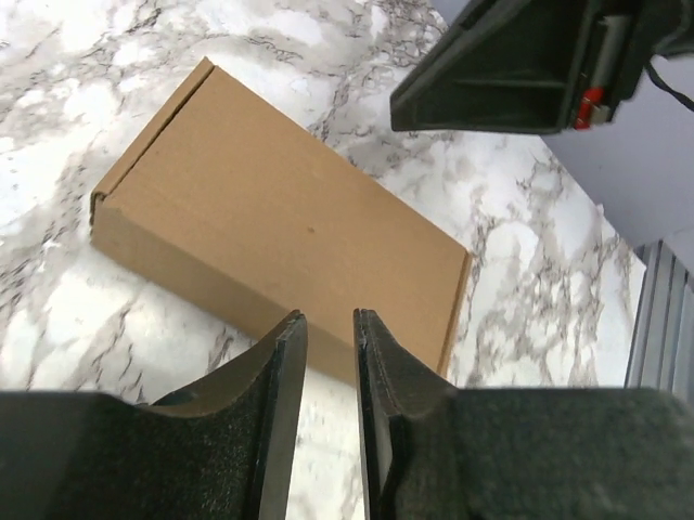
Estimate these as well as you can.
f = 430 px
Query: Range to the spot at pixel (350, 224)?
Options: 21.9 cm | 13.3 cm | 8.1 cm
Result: 21.9 cm
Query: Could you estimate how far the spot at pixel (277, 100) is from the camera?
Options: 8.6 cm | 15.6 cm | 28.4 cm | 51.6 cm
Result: 28.4 cm
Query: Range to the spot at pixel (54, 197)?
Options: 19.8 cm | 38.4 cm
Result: 19.8 cm
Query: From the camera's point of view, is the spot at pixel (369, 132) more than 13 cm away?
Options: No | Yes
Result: Yes
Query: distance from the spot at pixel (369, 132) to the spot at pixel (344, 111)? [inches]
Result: 1.0 in
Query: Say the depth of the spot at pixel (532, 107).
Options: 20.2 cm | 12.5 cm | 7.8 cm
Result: 20.2 cm
